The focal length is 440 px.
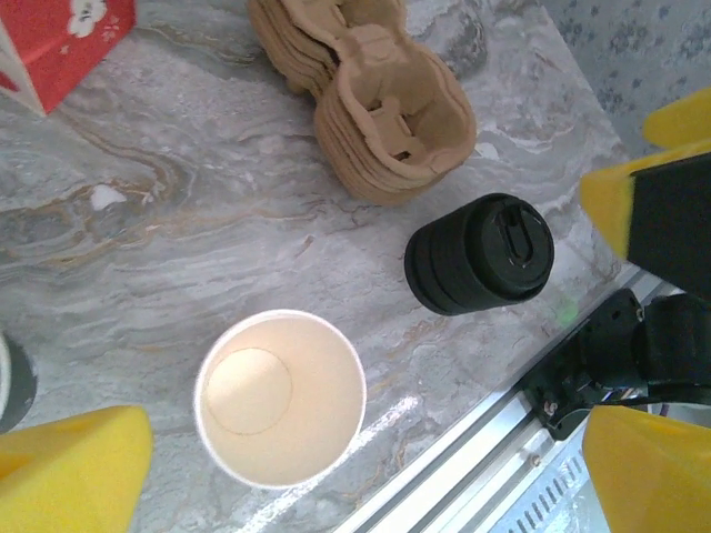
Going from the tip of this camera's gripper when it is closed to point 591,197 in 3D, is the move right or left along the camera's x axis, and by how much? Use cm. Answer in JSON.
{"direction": "right", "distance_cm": 9.6}

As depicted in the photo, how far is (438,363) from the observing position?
386mm

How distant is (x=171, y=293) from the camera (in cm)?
31.2

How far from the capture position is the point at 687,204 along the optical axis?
0.148m

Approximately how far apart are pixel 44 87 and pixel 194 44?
124 mm

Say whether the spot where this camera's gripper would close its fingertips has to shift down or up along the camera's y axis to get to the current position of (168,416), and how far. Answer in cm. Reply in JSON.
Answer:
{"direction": "down", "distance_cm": 6.7}

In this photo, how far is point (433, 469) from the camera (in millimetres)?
362

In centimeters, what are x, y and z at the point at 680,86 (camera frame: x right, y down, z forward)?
(41.5, -23.5, 56.0)

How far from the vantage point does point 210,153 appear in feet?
1.139

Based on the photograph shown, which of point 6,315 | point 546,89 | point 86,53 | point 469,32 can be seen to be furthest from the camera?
point 546,89

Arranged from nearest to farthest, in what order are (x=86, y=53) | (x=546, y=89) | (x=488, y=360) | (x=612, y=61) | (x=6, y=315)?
(x=6, y=315) < (x=86, y=53) < (x=488, y=360) < (x=546, y=89) < (x=612, y=61)

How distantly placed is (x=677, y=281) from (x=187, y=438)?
29.3 cm

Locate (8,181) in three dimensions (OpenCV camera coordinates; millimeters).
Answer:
(-235, -57, 287)

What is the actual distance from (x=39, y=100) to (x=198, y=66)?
0.396 feet

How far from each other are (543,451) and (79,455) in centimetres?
42.8

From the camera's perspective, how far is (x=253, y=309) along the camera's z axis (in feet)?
1.091

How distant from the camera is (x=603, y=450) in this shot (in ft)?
0.283

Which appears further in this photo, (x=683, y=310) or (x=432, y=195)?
(x=432, y=195)

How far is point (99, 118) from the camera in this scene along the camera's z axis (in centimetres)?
31.9

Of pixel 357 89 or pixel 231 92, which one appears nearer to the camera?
pixel 357 89

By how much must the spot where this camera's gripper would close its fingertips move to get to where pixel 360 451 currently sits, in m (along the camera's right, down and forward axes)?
(-0.002, 0.109, 0.247)

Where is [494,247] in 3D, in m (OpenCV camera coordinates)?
(0.098, -0.015, 0.320)

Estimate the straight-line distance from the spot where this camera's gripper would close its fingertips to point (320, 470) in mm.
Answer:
143

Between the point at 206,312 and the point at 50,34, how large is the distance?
19.8cm

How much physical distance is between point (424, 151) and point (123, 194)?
237 millimetres

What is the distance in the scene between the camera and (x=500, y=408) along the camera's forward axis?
40.2cm

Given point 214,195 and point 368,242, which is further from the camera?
point 368,242
